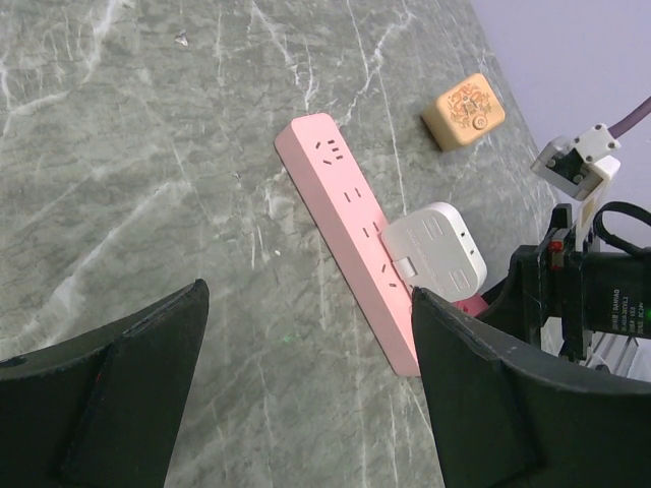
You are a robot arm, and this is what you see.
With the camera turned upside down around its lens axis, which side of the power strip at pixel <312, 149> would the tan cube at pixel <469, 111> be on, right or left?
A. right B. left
B
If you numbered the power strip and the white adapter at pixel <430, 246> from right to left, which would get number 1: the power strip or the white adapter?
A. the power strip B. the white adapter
B
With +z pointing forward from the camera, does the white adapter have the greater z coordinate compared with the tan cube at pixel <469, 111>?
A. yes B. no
B
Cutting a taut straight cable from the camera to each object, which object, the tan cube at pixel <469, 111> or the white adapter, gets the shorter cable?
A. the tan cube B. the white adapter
B
